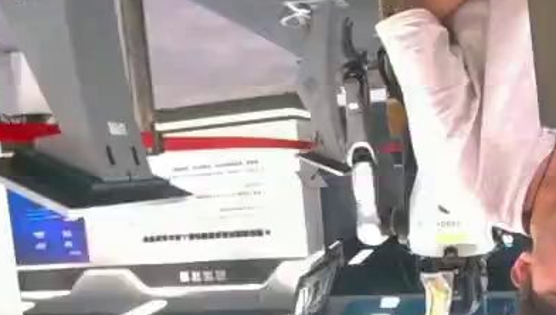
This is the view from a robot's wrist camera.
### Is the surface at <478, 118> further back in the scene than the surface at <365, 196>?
nope

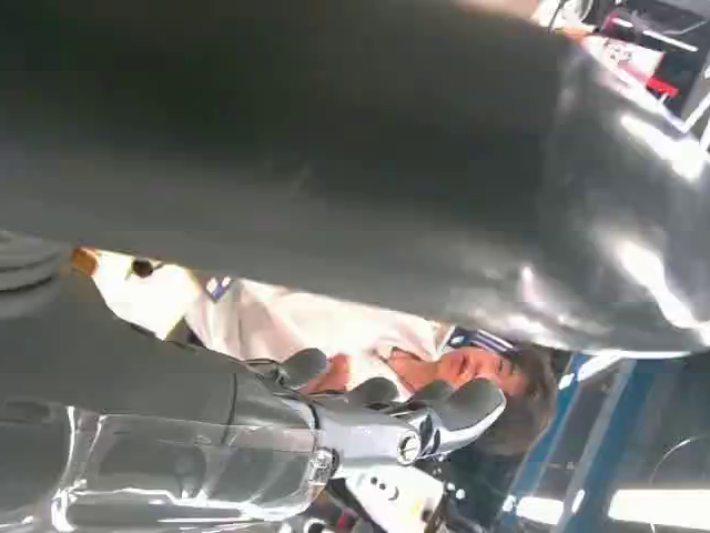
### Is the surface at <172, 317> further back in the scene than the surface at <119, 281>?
yep

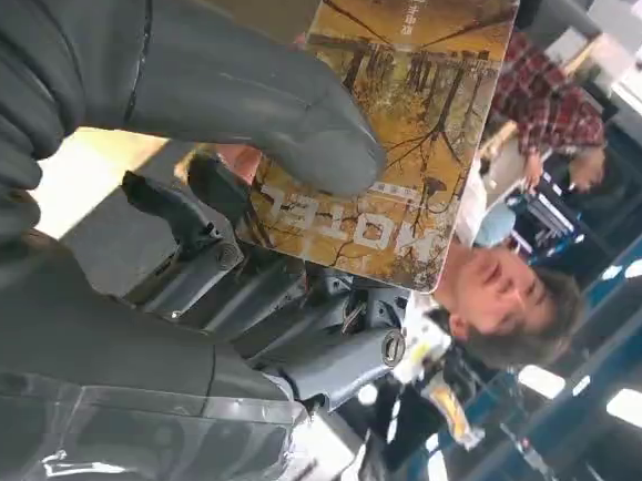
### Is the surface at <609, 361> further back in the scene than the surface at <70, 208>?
yep

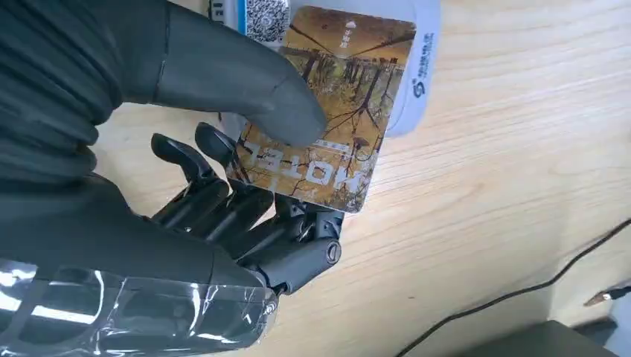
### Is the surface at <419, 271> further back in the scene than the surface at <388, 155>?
yep

